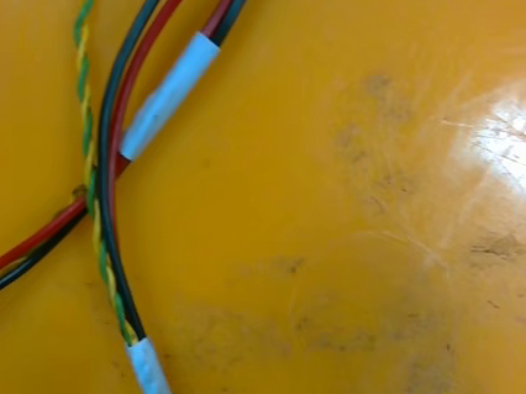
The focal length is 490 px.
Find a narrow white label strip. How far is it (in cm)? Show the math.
Pixel: (199, 53)
Edge pixels: (124, 155), (209, 41)
Apparent size = √((209 − 124)² + (155 − 41)²) = 142 px
Actual size ≈ 2.3 cm
Distance from the camera = focal length × actual size / apparent size = 490 × 2.3 / 142 = 7.9 cm
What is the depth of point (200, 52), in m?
0.078
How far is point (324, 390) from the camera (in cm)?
9.7
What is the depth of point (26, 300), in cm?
9.3
